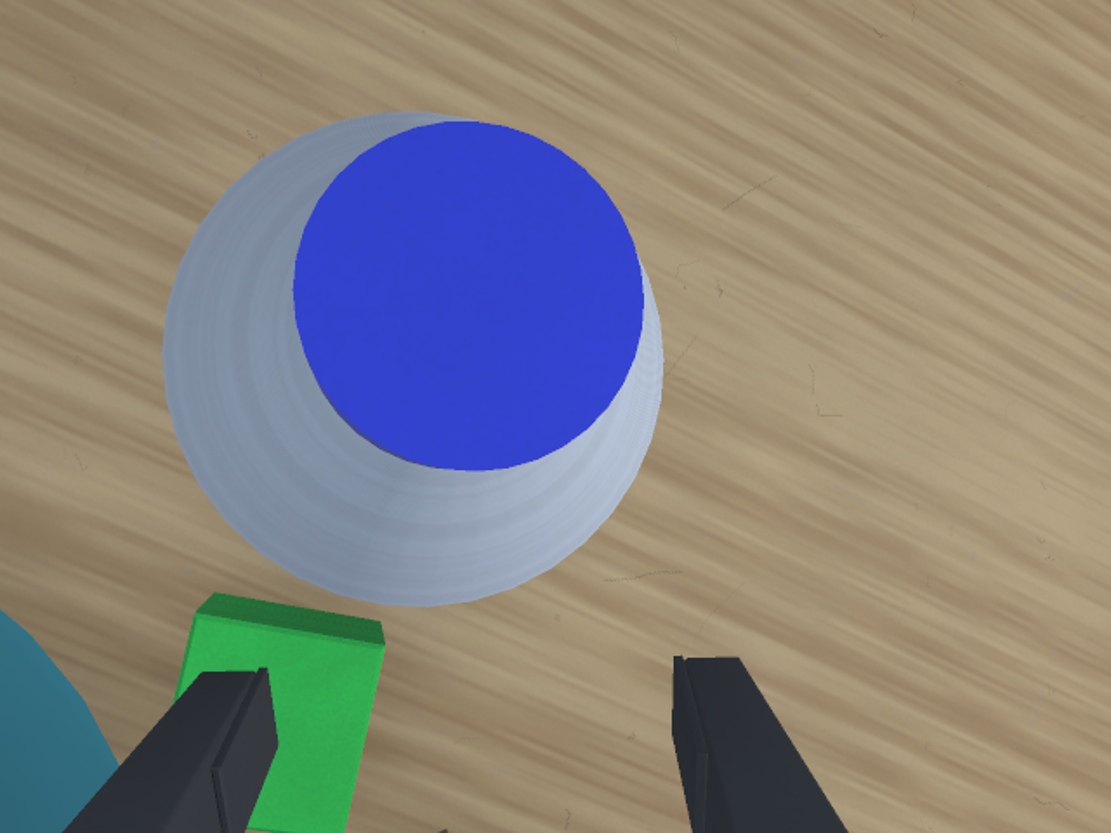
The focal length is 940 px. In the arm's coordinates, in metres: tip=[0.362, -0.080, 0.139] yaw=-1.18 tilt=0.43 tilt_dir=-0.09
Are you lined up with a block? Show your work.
Block: at (308, 700)
Going straight down, the gripper lands at: (410, 580)
Error right in the image ≈ -0.023 m
Error up in the image ≈ -0.020 m
Image right, in the arm's axes = (cos(yaw), sin(yaw)) = (cos(-1.18), sin(-1.18)) = (0.381, -0.925)
Image up, in the arm's axes = (-sin(yaw), cos(yaw)) = (0.925, 0.381)
Move = error right × image right + error up × image up = -0.023 × (0.381, -0.925) + (-0.020) × (0.925, 0.381) = (-0.027, 0.014) m
Target = tip + move = (0.362, -0.080) + (-0.027, 0.014) = (0.335, -0.066) m
Length of the move = √((-0.027)² + 0.014²) = 0.030 m
Lined up (within 0.02 m)? 0.030 ≥ 0.02, so no
